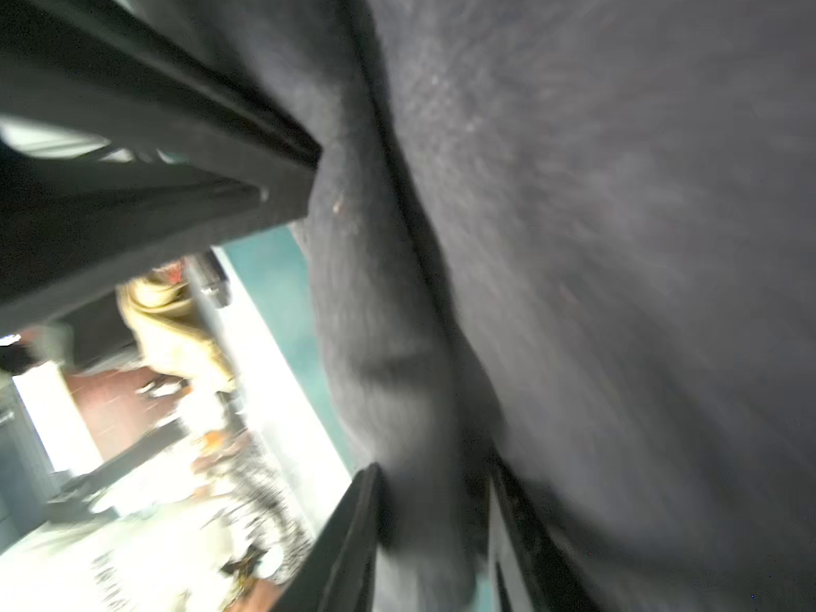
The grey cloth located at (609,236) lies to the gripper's right.
